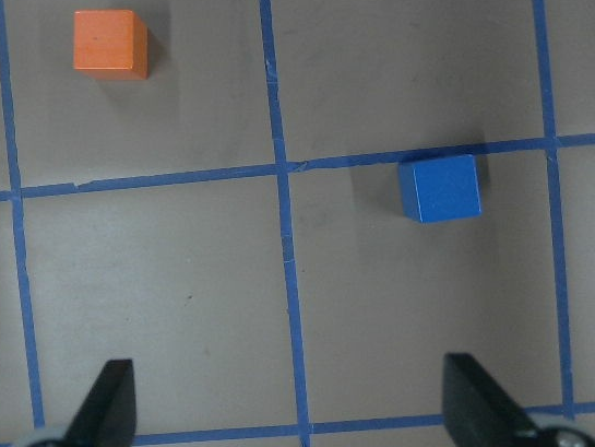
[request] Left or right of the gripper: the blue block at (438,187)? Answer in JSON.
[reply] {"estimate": "right"}
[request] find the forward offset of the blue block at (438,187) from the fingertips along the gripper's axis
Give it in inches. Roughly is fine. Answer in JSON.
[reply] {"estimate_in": 10}
